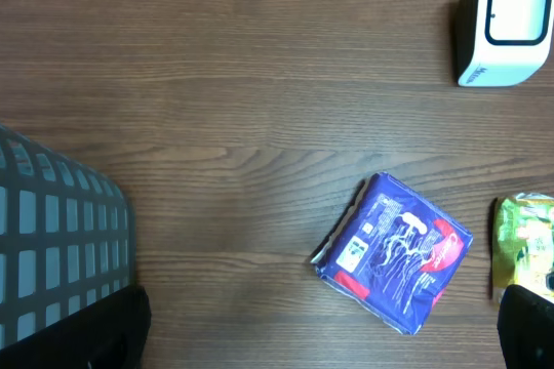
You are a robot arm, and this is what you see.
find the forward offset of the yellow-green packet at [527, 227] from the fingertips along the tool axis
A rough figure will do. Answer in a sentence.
Along the gripper's pointing direction, the yellow-green packet at [527, 227] lies ahead of the fingertips by 246 mm.
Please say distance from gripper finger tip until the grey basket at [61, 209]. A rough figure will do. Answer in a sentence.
The Euclidean distance from the gripper fingertips to the grey basket at [61, 209] is 226 mm.
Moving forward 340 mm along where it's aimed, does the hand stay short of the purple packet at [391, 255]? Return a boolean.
False
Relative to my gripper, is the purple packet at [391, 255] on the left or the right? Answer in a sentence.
For alignment with the purple packet at [391, 255], the direction of travel is right.
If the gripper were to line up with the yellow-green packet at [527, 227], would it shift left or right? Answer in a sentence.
Relative to my fingers, the yellow-green packet at [527, 227] is on my right.
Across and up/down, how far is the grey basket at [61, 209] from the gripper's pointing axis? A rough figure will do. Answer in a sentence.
It's 180 mm to the left and 44 mm down in the gripper's frame.
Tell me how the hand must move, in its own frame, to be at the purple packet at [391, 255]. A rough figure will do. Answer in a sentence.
Move the gripper 73 mm to the right, 140 mm down and 201 mm forward.
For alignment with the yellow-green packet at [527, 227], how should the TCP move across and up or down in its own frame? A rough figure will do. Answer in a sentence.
Move the gripper 236 mm to the right and 134 mm down.
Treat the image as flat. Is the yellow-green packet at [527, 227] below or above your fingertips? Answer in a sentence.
In the image, the yellow-green packet at [527, 227] is above the fingertips.
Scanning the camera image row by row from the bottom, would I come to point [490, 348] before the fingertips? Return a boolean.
True.
